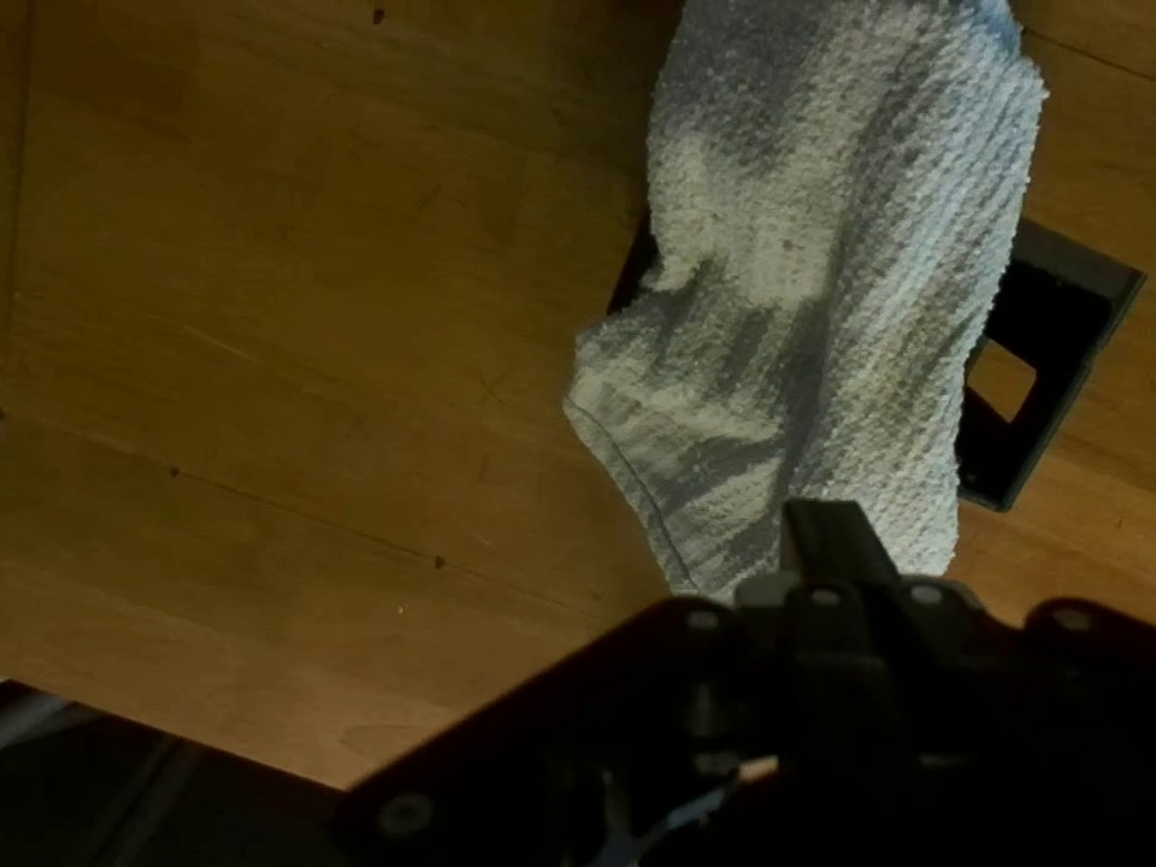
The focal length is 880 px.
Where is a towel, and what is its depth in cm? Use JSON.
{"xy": [765, 387], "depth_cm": 26.1}
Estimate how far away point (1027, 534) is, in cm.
40.6
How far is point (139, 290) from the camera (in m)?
0.407
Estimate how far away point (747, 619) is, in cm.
13.0
